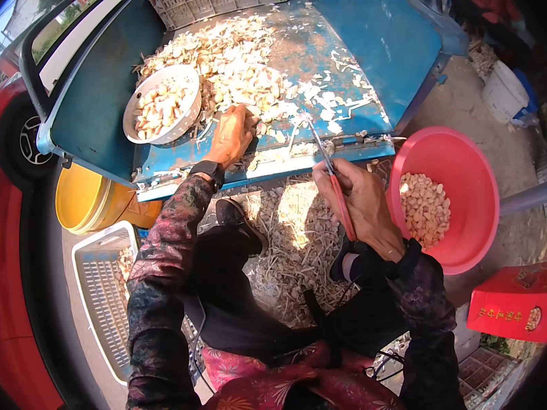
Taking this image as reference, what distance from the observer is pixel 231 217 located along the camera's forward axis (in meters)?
0.684

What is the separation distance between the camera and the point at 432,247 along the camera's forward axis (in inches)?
21.88

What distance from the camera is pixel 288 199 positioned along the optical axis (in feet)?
2.416

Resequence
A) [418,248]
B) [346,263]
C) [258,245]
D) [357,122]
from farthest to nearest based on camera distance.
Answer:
[258,245] > [346,263] > [357,122] > [418,248]

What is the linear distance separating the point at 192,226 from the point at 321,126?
11.77 inches

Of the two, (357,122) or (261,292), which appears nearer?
(357,122)

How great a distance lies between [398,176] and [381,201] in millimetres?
241

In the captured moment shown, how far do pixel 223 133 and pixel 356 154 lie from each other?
0.844ft

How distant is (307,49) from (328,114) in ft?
0.769

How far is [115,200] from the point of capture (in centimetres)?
49.7

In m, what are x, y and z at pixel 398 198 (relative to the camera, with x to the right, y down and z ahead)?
(0.276, -0.011, 0.407)

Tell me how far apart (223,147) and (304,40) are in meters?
0.420

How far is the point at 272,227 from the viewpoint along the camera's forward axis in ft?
2.358

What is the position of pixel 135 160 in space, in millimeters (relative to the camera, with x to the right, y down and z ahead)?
(-334, -106, 424)

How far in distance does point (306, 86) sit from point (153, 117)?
35.2cm

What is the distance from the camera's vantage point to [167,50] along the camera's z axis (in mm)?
412

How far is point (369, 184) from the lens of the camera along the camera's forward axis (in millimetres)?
229

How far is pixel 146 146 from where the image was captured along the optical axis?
42.8cm

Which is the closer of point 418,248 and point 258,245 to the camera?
point 418,248

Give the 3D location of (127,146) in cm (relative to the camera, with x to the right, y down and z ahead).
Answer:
(-34.5, -13.7, 39.9)

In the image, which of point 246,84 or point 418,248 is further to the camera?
point 246,84

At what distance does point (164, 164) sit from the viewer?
41.3 centimetres

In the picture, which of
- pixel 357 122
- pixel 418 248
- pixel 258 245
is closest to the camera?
pixel 418 248
